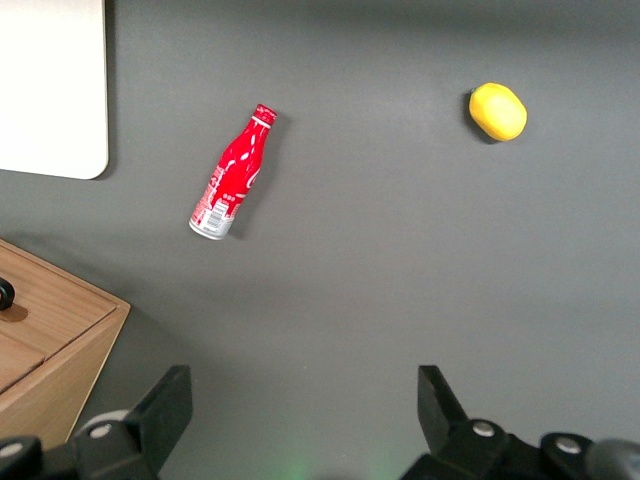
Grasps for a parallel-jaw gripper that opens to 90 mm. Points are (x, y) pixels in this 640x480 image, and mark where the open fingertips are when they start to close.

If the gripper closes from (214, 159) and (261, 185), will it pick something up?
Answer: Yes

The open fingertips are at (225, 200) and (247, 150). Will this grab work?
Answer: No

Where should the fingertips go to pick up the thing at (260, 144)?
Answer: [[215, 159], [261, 185]]

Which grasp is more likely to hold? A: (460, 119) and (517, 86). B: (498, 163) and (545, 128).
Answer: A

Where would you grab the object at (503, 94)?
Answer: [[472, 132], [516, 91]]

